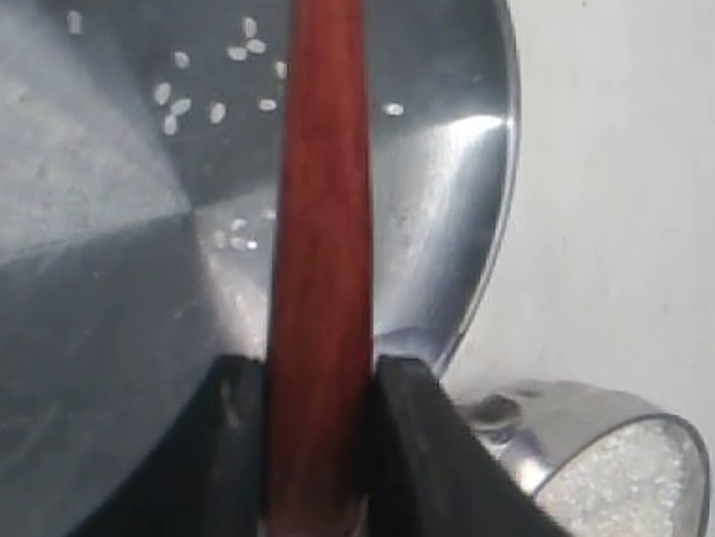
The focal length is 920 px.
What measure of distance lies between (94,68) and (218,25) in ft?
0.10

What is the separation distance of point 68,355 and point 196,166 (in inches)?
2.11

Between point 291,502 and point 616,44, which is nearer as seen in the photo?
point 291,502

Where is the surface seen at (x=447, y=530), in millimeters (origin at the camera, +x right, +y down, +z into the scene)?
(7, 22, 81)

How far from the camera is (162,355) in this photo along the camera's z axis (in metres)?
0.24

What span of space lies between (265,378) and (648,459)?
222 millimetres

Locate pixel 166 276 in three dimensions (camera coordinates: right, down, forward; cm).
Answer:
(-4.8, 0.2, 22.9)

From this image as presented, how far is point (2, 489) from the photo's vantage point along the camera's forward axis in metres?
0.22

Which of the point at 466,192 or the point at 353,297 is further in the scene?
the point at 466,192

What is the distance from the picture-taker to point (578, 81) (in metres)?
0.31

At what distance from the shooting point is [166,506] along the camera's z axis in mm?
82

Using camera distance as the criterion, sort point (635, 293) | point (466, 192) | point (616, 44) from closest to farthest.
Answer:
point (466, 192) < point (616, 44) < point (635, 293)

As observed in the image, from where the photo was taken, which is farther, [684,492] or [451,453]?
[684,492]

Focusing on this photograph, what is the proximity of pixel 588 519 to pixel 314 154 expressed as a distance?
0.738 ft

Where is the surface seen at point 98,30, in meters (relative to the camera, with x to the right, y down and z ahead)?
(-0.056, -0.051, 0.193)

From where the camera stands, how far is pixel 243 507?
0.09m

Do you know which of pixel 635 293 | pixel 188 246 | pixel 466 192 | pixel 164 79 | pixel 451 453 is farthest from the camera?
pixel 635 293

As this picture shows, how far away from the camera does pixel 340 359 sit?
0.11 meters

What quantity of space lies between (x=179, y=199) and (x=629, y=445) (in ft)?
0.51

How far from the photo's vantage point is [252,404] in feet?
0.34

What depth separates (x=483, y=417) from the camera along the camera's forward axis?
11.07 inches

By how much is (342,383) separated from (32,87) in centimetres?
11.7

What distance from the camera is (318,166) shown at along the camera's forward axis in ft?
0.34
